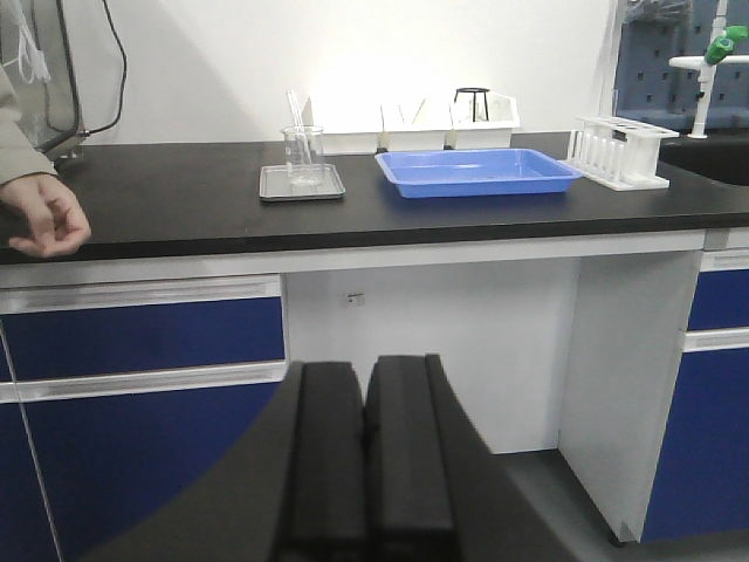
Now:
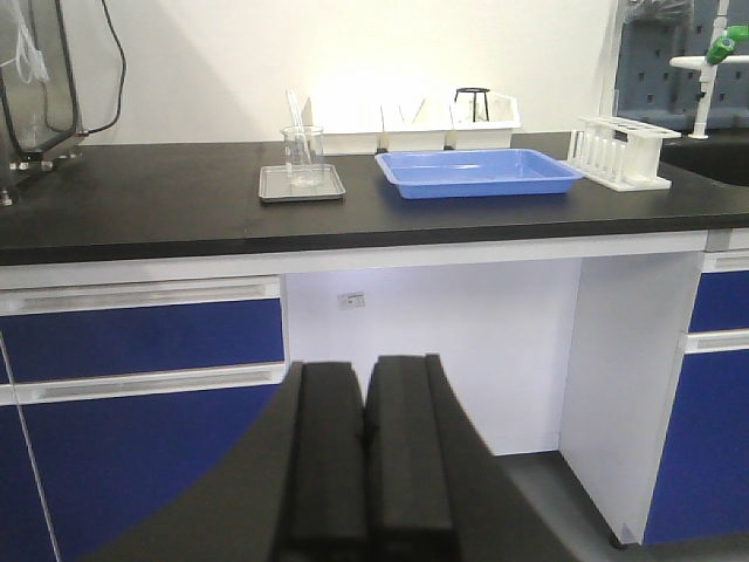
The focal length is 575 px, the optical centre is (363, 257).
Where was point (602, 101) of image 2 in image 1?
[601, 101]
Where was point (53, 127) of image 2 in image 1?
[54, 126]
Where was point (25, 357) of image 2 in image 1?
[27, 355]
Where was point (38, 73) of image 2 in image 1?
[39, 73]
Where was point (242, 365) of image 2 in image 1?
[243, 364]
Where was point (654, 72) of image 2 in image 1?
[654, 71]
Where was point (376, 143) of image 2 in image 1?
[376, 143]
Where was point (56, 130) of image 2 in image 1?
[58, 130]
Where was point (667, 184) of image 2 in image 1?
[666, 183]
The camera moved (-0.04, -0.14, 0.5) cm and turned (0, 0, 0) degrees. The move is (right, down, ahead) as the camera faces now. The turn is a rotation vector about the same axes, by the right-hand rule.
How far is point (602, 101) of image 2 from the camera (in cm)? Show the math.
Same point in image 1: (601, 101)
Lens distortion: small
With the camera's turn undone = (601, 101) rotated by (0, 0, 0) degrees = (601, 101)
Shift in x = 601 - 602 = -1 px, too small to triangulate
Depth by eye ≈ 154.1 cm
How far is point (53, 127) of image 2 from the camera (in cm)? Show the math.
Same point in image 1: (54, 126)
Lens distortion: small
With the camera's turn undone = (54, 126) rotated by (0, 0, 0) degrees = (54, 126)
Shift in x = 54 - 53 = 1 px, too small to triangulate
Depth by eye ≈ 118.4 cm
